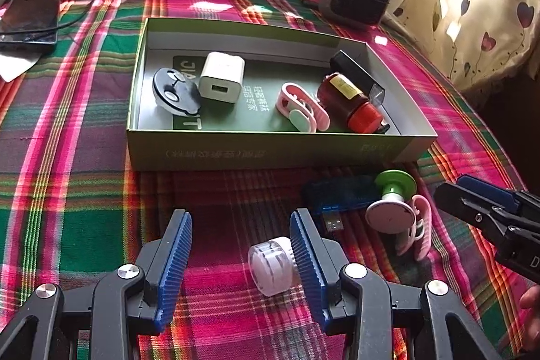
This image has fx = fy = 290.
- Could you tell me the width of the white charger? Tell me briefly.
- About 3.2cm across.
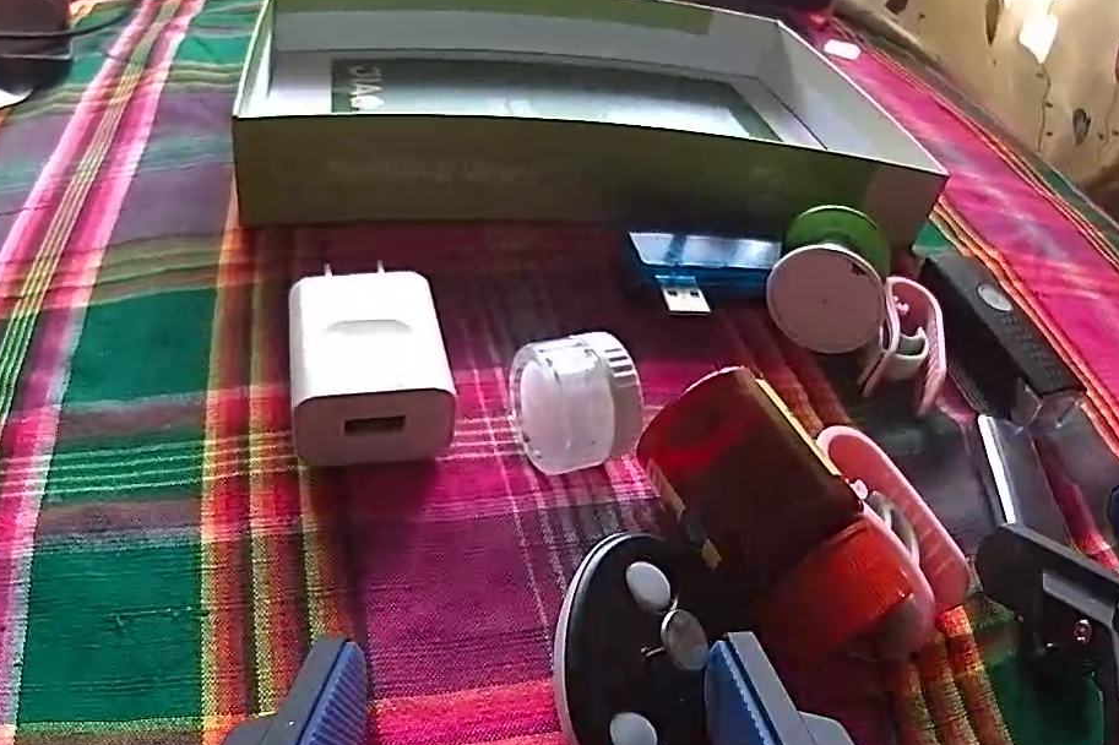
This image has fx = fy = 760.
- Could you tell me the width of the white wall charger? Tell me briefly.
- About 3.1cm across.
